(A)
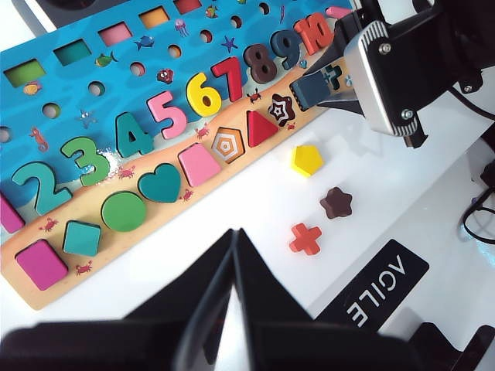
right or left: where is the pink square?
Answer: left
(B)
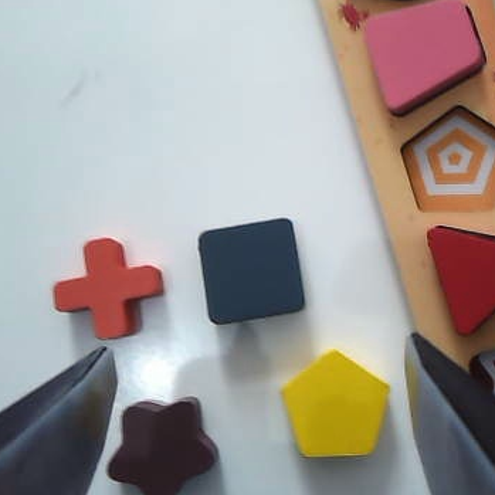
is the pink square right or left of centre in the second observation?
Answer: right
